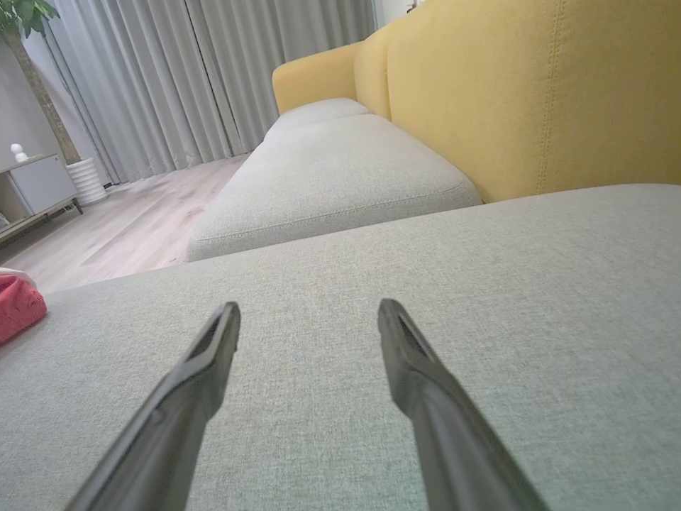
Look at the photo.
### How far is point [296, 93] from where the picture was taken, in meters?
2.751 meters

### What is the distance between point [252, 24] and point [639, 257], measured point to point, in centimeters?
364.4 centimeters

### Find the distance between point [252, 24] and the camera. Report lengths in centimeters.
313.5 centimeters

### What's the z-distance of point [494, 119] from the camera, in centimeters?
62.5 centimeters

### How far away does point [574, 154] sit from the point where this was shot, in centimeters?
53.6 centimeters

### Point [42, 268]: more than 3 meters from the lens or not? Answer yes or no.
no

